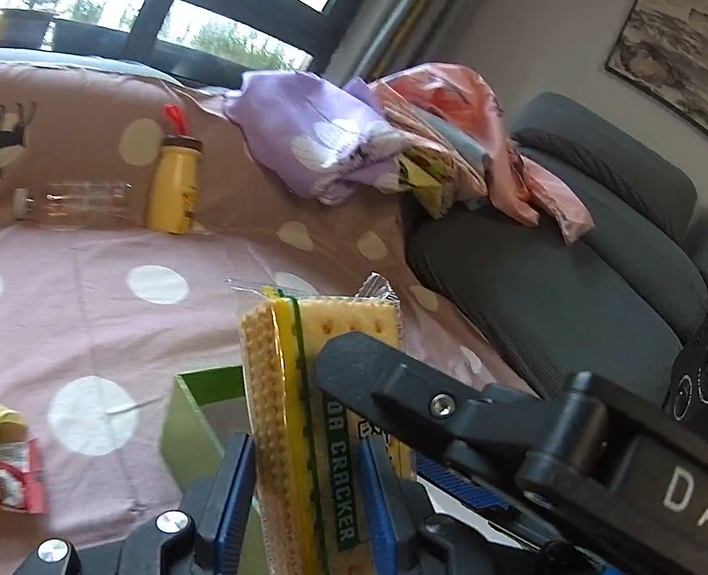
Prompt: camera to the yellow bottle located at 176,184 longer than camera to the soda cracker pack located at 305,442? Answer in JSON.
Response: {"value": true}

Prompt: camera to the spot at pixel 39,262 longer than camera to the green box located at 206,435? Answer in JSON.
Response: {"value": true}

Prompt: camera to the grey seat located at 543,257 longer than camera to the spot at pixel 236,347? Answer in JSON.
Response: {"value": true}

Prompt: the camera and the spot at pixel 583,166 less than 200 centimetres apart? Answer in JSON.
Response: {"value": true}

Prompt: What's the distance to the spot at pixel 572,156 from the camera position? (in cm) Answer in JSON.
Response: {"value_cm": 92.6}

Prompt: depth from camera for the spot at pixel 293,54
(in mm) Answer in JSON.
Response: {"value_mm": 1322}

